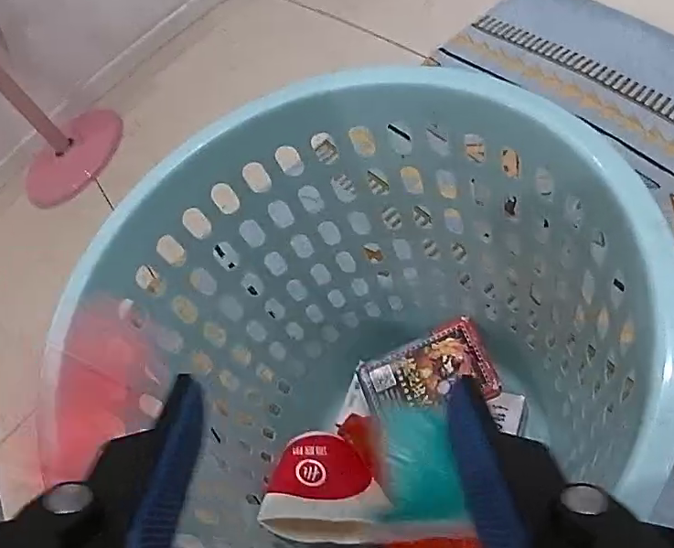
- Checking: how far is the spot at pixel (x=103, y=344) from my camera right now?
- 260 millimeters.
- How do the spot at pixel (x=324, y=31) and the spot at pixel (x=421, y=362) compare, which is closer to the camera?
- The spot at pixel (x=421, y=362).
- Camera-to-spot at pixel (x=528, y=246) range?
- 279 millimeters.
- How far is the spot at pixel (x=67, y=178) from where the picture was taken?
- 1467 millimeters.
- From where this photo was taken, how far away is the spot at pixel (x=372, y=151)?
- 291 millimeters.
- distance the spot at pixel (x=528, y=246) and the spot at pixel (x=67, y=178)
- 1493 millimeters.
